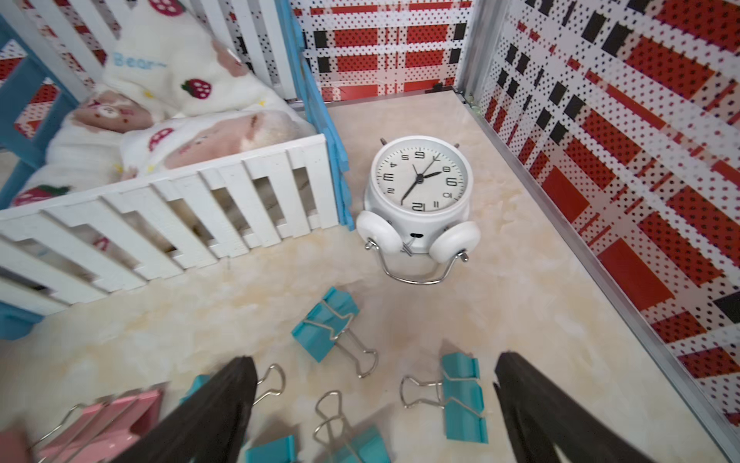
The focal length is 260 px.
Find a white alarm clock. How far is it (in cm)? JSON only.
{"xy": [412, 219], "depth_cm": 23.3}
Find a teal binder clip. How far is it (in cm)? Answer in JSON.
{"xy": [458, 388], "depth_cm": 19.4}
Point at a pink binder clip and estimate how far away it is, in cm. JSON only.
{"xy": [114, 421], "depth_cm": 17.3}
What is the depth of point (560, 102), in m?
0.337
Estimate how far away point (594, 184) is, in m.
0.313
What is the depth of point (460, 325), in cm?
22.8
